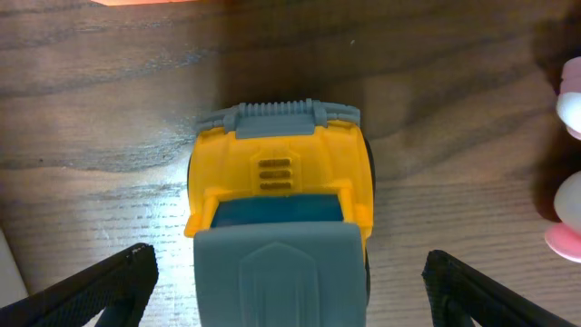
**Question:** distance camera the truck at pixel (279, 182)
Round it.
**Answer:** Maybe 8 cm.

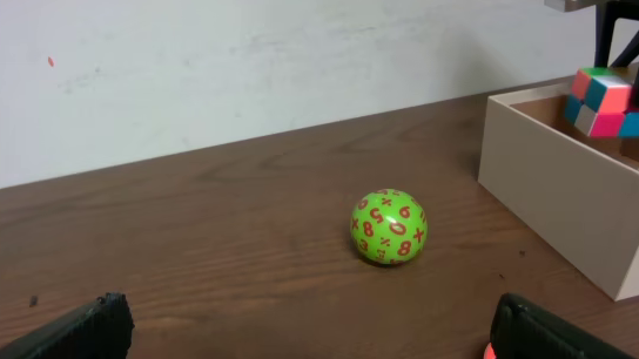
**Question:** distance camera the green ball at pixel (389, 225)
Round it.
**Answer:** Maybe 31 cm.

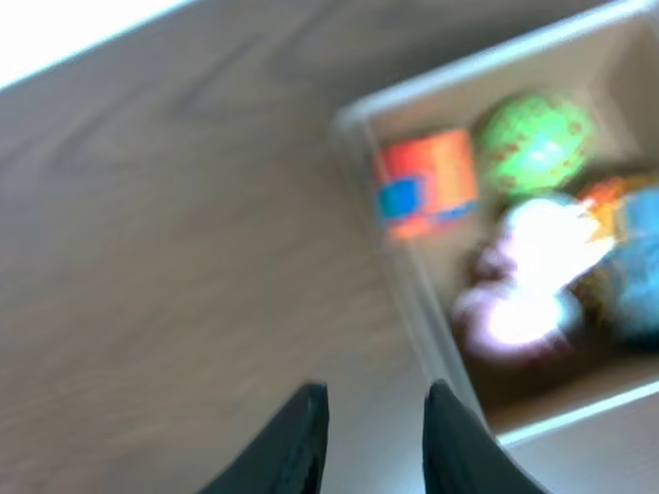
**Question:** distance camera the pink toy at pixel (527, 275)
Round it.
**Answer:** Maybe 26 cm.

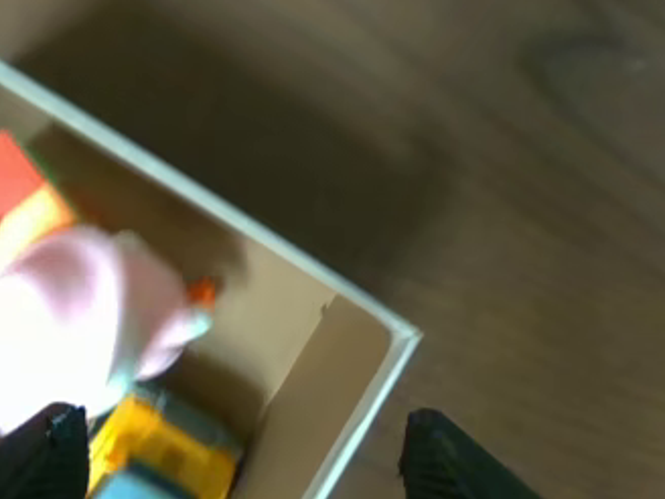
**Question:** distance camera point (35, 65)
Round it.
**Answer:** Maybe 27 cm.

